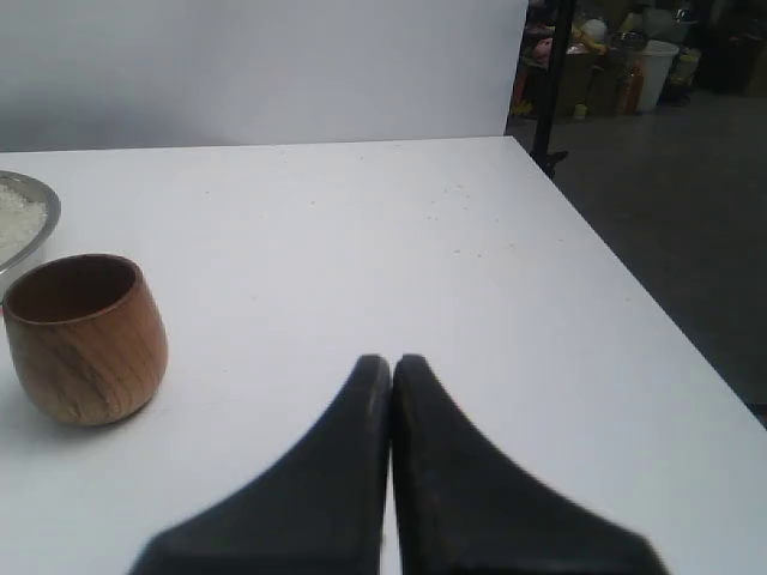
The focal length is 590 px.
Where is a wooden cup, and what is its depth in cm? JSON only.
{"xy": [85, 338], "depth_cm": 29.1}
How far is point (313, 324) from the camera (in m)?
0.41
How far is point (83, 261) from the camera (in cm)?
33.4
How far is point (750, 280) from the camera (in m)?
2.00
